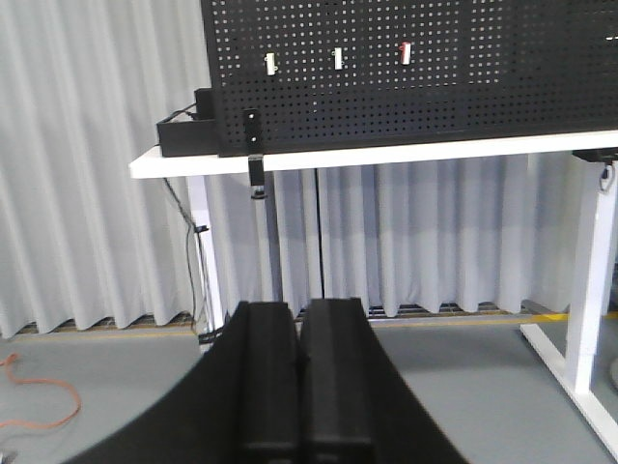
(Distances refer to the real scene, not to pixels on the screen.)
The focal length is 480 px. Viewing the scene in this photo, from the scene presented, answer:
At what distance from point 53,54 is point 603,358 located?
208.2 cm

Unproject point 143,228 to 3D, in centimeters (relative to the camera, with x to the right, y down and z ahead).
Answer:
(-57.0, 6.5, 176.6)

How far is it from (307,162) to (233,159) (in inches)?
5.97

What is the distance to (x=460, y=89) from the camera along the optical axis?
3.042 ft

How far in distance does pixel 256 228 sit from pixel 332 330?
1672mm

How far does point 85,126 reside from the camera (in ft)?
5.471

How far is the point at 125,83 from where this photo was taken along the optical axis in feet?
5.333

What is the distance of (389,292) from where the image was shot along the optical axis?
181.5 cm

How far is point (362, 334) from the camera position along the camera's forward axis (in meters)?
0.102

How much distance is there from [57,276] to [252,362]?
6.719 ft

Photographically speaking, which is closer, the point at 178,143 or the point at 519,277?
the point at 178,143

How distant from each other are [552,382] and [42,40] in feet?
6.538

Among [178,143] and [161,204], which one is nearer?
[178,143]

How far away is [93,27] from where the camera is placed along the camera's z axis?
157.9 centimetres

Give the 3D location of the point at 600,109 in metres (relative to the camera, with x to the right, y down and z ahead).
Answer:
(0.596, -0.200, 0.939)

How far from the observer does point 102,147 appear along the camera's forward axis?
5.617ft

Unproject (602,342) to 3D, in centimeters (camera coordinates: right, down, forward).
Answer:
(105.4, 45.5, 164.9)

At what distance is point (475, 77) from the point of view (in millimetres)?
921

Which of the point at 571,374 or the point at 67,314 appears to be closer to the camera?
the point at 571,374

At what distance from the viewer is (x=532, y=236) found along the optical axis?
177.3 centimetres

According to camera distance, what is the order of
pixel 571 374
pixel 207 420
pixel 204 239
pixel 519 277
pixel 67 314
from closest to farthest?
1. pixel 207 420
2. pixel 204 239
3. pixel 571 374
4. pixel 519 277
5. pixel 67 314

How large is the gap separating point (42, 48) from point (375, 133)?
1.276 metres

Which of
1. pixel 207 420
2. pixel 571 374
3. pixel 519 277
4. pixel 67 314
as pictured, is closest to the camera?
pixel 207 420
